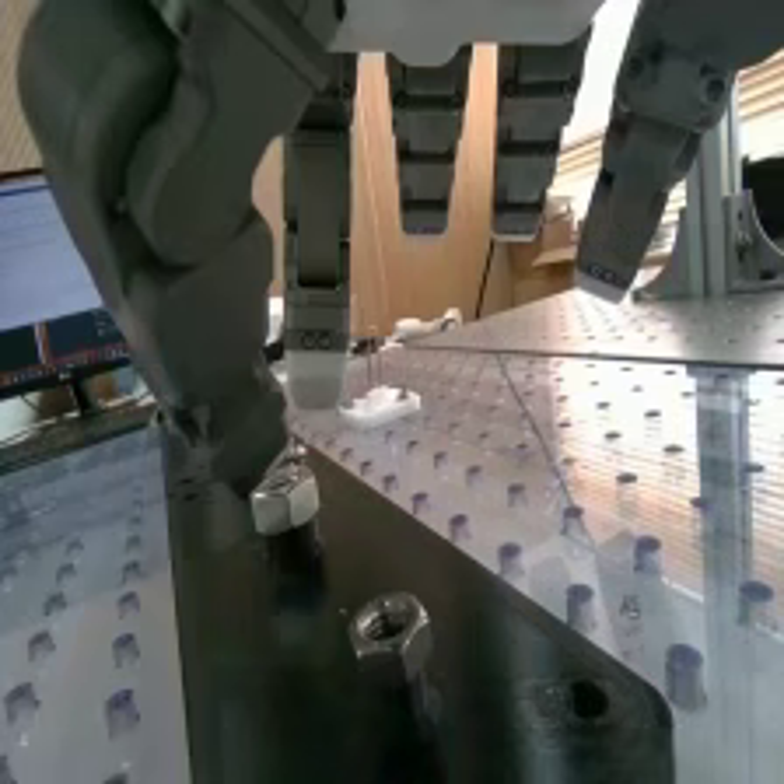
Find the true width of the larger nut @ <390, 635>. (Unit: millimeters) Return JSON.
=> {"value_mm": 12}
